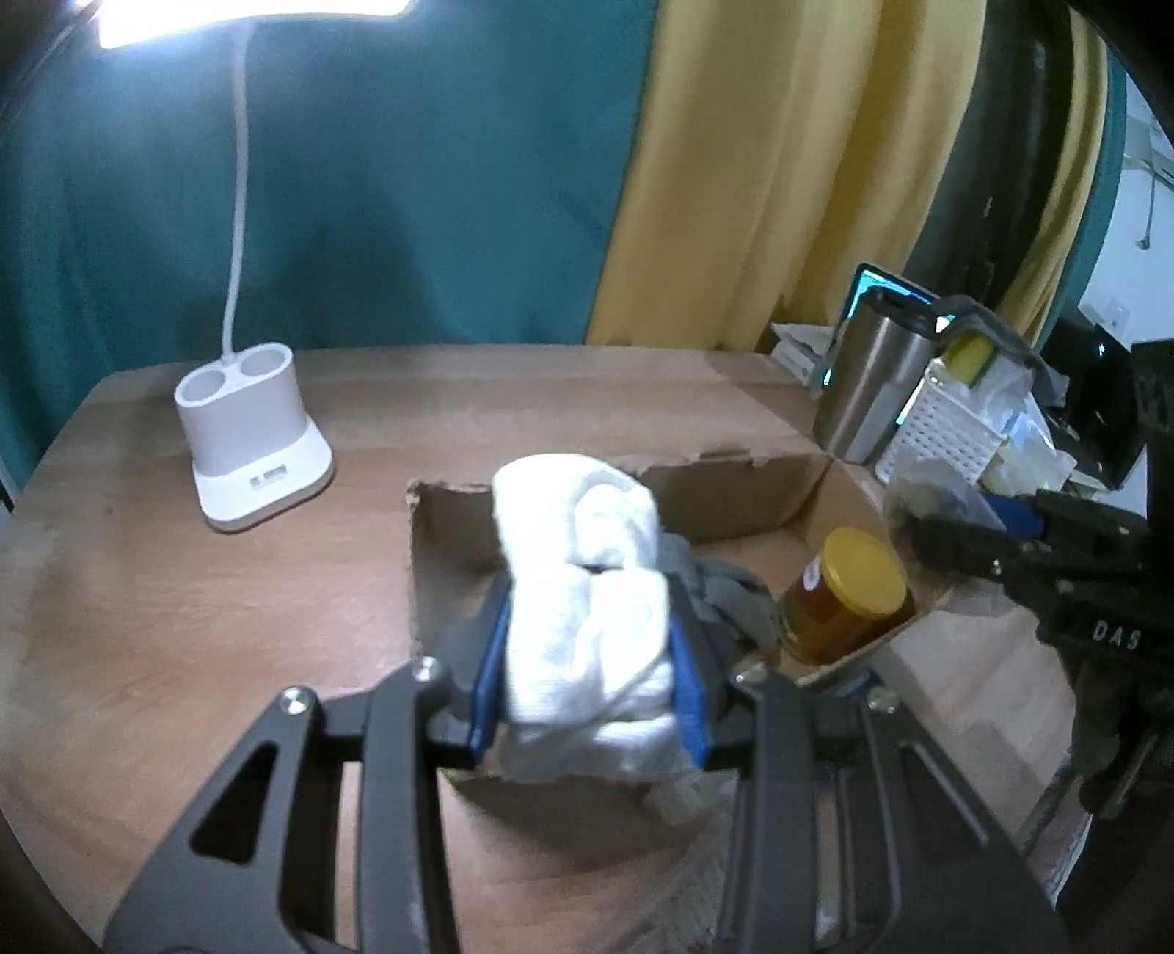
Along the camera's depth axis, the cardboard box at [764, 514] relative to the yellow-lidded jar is farther.
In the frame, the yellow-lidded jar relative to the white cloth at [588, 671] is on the right.
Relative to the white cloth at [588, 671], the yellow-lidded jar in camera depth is farther.
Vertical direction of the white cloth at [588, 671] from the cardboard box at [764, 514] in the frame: down
